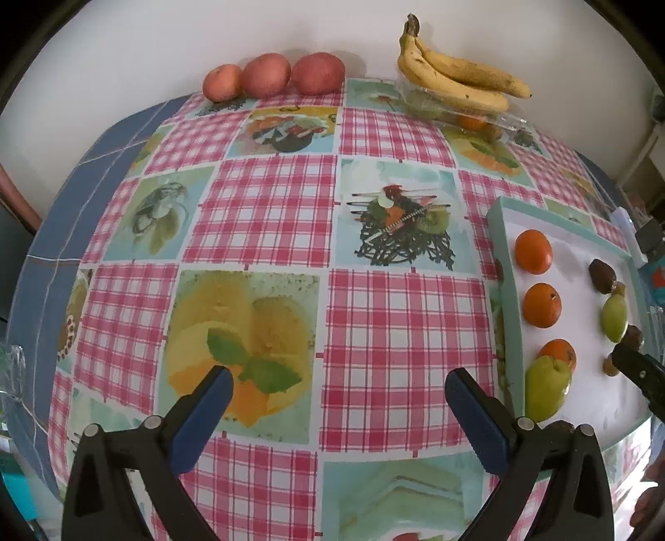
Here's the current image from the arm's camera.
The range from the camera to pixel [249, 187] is 0.210 m.
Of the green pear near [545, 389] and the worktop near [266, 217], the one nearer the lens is the green pear.
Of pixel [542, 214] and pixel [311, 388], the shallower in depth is pixel [311, 388].
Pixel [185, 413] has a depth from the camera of 0.066 m.
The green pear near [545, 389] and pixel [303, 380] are 0.152 m apart.
